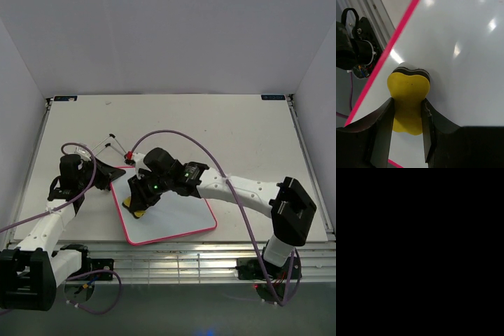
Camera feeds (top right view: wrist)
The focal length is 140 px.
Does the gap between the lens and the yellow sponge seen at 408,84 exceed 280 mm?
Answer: Nope.
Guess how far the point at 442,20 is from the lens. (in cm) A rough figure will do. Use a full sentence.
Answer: The estimated depth of the point at 442,20 from the camera is 12 cm.
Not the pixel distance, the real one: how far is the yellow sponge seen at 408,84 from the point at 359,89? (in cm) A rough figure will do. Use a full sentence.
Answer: A straight line from the yellow sponge seen at 408,84 to the point at 359,89 would be 35 cm long.
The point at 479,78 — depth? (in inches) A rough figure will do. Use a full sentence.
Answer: The camera sees the point at 479,78 at a depth of 5 in.
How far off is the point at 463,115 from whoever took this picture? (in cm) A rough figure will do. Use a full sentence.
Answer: The camera is separated from the point at 463,115 by 15 cm.
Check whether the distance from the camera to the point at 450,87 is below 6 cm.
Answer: Nope.
